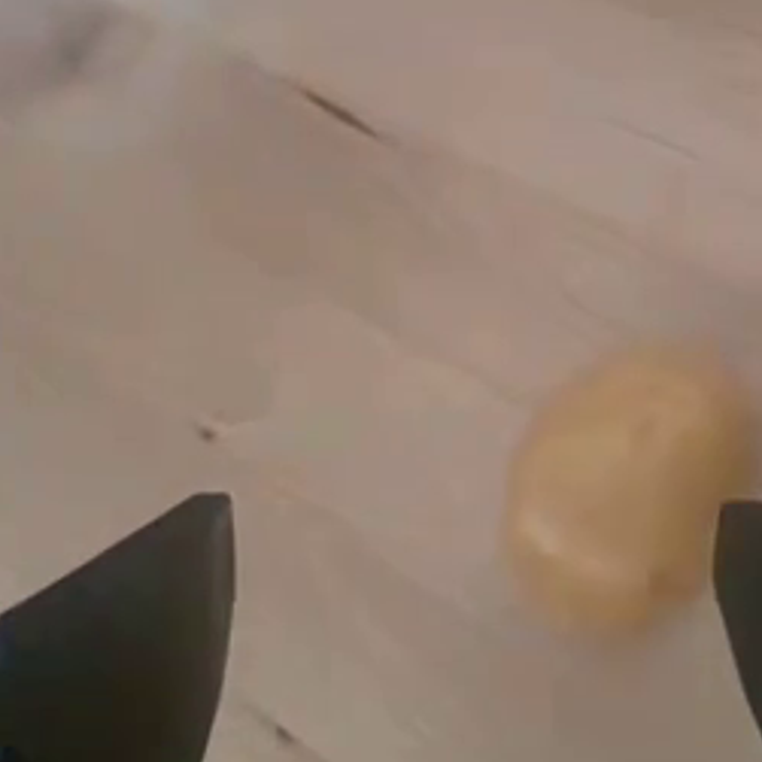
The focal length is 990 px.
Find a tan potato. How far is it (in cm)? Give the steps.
Location: (629, 462)
Edges: (626, 353), (626, 626)
Size in the image = 626 − 353 = 273 px
Actual size ≈ 5.3 cm
Distance from the camera = focal length × actual size / size in the image = 990 × 5.3 / 273 = 19.2 cm
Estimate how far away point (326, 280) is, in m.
0.245
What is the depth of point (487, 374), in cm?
22.6
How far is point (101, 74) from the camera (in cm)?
28.1
